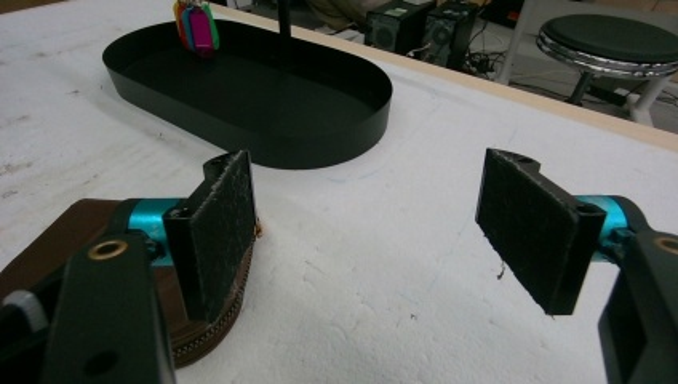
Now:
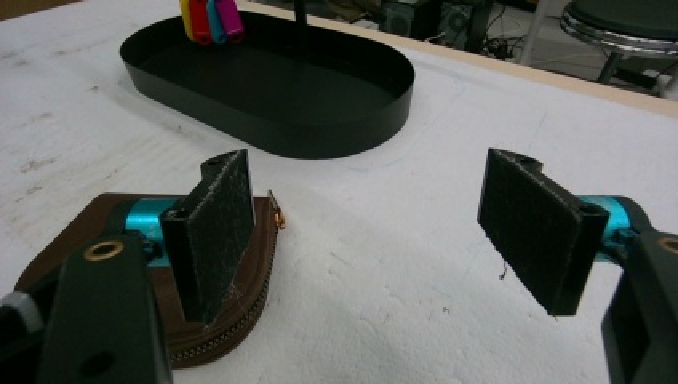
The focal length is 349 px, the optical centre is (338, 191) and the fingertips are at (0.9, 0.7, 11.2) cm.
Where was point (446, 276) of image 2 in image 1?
[415, 284]
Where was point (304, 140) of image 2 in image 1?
[284, 150]
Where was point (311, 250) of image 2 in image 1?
[286, 258]
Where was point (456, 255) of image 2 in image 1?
[425, 264]
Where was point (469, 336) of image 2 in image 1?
[433, 342]
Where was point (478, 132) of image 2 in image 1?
[452, 146]
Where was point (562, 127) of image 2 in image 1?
[530, 144]
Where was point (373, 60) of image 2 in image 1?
[353, 73]
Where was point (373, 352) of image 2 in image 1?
[342, 357]
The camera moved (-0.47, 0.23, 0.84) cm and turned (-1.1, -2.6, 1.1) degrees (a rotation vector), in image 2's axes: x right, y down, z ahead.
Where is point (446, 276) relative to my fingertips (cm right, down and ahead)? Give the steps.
Same point in image 1: (415, 284)
Lens distortion: small
With the camera's turn undone = (415, 284) rotated by (1.1, 2.6, -1.1) degrees = (433, 276)
Disparity in x = 433 − 446 = -13 px
Pixels from centre = 433 − 338 = 95 px
Depth = (focal length × move right − pixels from centre × move ahead) / disparity = (349 × (-0.47) − 95 × 0.84) / (-13) = (-164.03 − 79.8) / (-13) = -243.83 / (-13) = 18.8 cm
Right of the camera = (x − centre x) × depth / focal length = (446 − 338) × 18.8 / 349 = 5.8 cm
Down from the camera = (y − centre y) × depth / focal length = (276 − 191) × 18.8 / 349 = 4.6 cm
From the fingertips = (right, down, depth) − fingertips = (5.8, 4.6, 18.8) − (0.9, 0.7, 11.2) = (4.9, 3.9, 7.6) cm
Between the fingers? no
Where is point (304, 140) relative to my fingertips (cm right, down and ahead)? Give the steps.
Same point in image 1: (284, 150)
Lens distortion: small
With the camera's turn undone = (284, 150) rotated by (1.1, 2.6, -1.1) degrees = (299, 144)
Disparity in x = 299 − 304 = -5 px, too small to triangulate
Depth ≈ 23.6 cm
Right of the camera = (x − centre x) × depth / focal length = (304 − 338) × 23.6 / 349 = -2.3 cm
Down from the camera = (y − centre y) × depth / focal length = (140 − 191) × 23.6 / 349 = -3.4 cm
From the fingertips = (right, down, depth) − fingertips = (-2.3, -3.4, 23.6) − (0.9, 0.7, 11.2) = (-3.2, -4.1, 12.4) cm
Between the fingers? no
